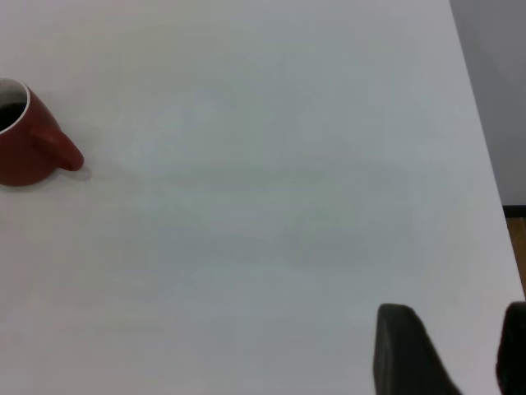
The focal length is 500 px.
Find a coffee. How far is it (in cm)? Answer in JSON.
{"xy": [11, 111], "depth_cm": 51.9}
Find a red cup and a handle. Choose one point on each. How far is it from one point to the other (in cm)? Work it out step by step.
Red cup: at (35, 147), depth ≈ 49.7 cm
Handle: at (50, 139), depth ≈ 49.0 cm
Gap across the image ≈ 1.9 cm
Depth gap = 49.7 − 49.0 = 0.7 cm
Total distance = √(gap across the image² + depth gap²) = √(1.9² + 0.7²) = 2.0 cm
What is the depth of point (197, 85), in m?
0.63
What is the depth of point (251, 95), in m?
0.62
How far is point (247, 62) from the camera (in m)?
0.65
